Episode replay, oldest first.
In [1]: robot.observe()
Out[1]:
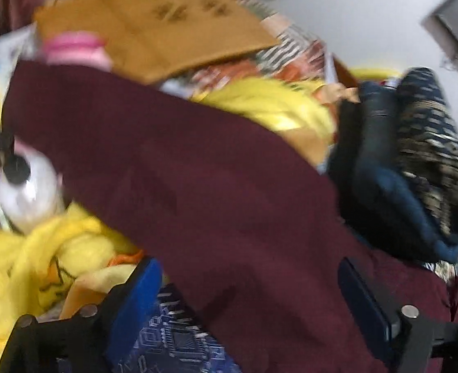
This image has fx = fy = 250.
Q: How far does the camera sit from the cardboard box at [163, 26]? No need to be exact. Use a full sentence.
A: The cardboard box at [163, 26] sits 39 centimeters from the camera.
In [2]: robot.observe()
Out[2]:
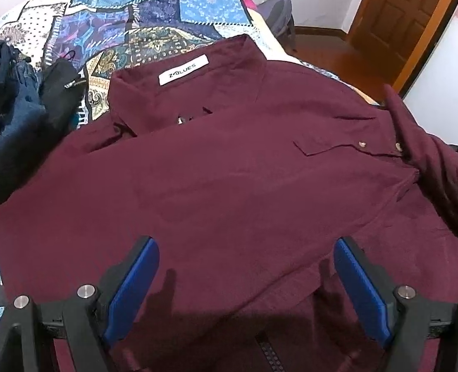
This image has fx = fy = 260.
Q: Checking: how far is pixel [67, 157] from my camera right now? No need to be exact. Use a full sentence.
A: From the viewpoint of this photo, pixel [67, 157] is 23 centimeters away.
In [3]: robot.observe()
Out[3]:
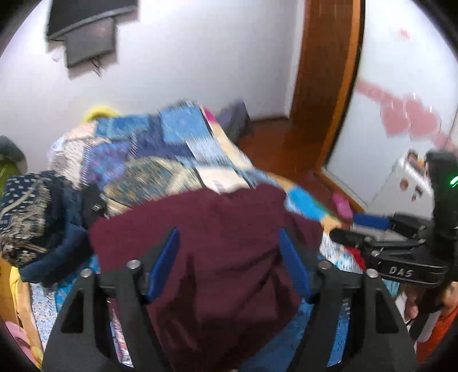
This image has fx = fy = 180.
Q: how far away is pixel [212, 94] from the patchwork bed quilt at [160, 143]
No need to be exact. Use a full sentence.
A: As the crow flies, the patchwork bed quilt at [160, 143] to pixel [212, 94] is 113 centimeters.
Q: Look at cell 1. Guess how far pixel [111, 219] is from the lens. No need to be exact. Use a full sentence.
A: The depth at pixel [111, 219] is 17 centimeters.
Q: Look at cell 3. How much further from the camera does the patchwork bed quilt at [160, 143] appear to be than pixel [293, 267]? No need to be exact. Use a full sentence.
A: The depth gap between pixel [293, 267] and the farther patchwork bed quilt at [160, 143] is 51 centimeters.
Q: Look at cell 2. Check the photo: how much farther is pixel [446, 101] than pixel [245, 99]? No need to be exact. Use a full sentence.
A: From the viewpoint, pixel [446, 101] is farther than pixel [245, 99] by approximately 53 centimeters.
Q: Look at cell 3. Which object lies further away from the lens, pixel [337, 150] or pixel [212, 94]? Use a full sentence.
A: Ranking pixel [337, 150] and pixel [212, 94] by depth, the farther comes out as pixel [212, 94].
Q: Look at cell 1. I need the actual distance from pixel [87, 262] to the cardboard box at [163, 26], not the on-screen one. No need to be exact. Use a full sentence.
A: Taking depth into account, pixel [87, 262] and the cardboard box at [163, 26] are 42 centimeters apart.
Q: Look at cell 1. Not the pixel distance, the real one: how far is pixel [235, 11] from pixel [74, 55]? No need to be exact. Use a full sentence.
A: Taking depth into account, pixel [235, 11] and pixel [74, 55] are 45 centimeters apart.
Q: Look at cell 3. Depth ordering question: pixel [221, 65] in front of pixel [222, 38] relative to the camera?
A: no
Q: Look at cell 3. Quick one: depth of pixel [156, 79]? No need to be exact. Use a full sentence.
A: The camera sees pixel [156, 79] at a depth of 112 centimeters.
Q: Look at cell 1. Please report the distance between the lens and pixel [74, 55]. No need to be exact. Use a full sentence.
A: Pixel [74, 55] sits 24 centimeters from the camera.
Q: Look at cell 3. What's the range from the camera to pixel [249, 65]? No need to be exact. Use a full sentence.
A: Along the camera's viewing axis, pixel [249, 65] is 144 centimeters out.
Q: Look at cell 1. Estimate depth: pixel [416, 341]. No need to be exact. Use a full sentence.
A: Measured from the camera, pixel [416, 341] is 5 centimeters away.
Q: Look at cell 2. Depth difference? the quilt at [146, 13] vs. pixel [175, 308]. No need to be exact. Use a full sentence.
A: The quilt at [146, 13] is more remote from the camera than pixel [175, 308] by 32 centimeters.
